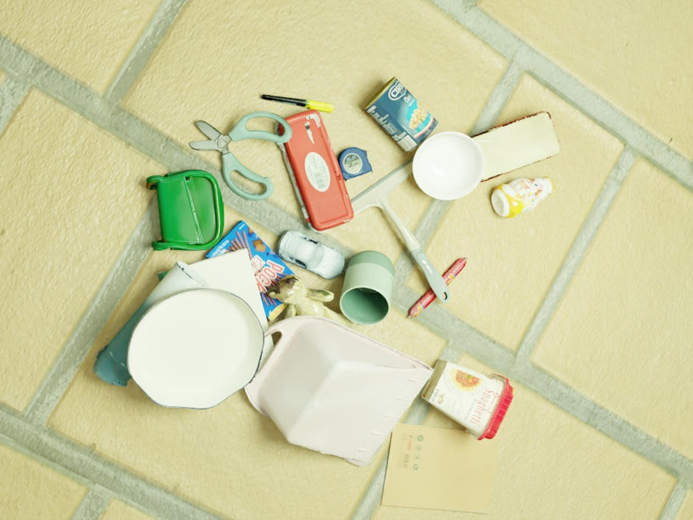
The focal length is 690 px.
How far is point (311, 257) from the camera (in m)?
1.141
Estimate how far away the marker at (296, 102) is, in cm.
115.8
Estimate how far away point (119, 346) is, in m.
1.038
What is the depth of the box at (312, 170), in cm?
115.2
